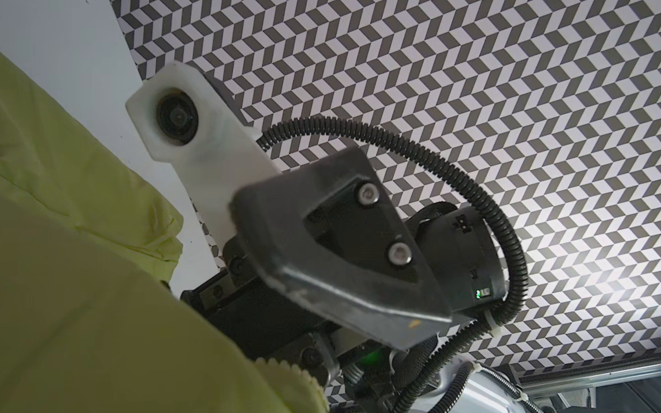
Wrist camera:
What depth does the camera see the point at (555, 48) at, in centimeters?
I'd say 56 centimeters.
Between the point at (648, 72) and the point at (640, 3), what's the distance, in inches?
Approximately 4 inches.
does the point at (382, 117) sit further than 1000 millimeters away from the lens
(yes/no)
No.
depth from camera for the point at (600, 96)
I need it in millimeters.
582 millimeters from the camera.
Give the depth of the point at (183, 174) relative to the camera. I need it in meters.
Estimated at 0.16 meters.
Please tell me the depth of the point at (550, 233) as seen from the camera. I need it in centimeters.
That's 66 centimeters.
